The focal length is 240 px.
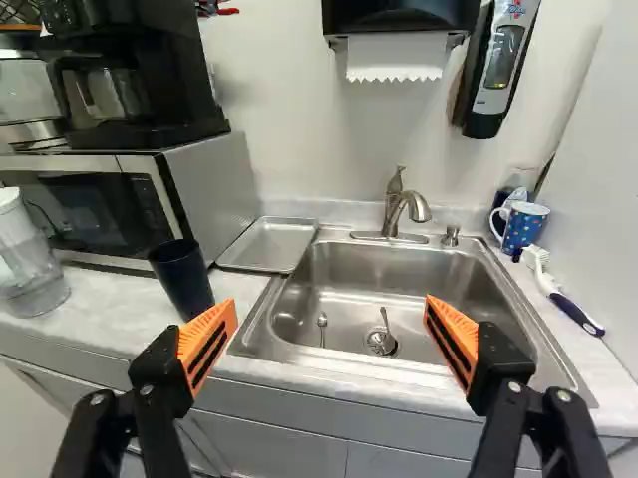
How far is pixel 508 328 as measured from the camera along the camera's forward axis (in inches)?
20.73

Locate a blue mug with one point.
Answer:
(522, 226)

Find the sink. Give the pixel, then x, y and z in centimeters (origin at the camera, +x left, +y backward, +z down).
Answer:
(344, 271), at (-5.5, -83.4, 7.9)

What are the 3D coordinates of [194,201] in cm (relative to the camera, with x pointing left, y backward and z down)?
(31.5, -55.7, -11.2)

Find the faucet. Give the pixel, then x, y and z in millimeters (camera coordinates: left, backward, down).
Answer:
(396, 209), at (-198, -697, -116)

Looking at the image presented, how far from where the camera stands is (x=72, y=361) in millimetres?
530

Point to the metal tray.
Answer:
[267, 244]

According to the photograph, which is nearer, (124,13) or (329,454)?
(124,13)

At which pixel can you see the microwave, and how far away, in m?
(214,184), 0.622 m

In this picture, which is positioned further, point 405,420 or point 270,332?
point 270,332

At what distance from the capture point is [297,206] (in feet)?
2.933

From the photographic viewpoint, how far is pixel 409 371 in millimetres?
411

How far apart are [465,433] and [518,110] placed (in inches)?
31.33

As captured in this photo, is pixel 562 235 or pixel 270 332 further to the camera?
pixel 562 235

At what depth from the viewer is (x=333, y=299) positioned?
0.838 meters

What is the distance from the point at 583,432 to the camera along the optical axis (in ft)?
0.275

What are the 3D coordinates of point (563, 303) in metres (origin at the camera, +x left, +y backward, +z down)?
(-0.517, -0.512, 0.119)

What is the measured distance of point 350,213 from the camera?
0.872 metres

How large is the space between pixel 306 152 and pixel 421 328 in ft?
2.254

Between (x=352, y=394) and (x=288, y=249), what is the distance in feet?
1.505

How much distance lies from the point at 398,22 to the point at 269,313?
641mm

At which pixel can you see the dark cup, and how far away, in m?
[183, 281], 0.444 m

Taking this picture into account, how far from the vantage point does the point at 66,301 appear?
0.561 m
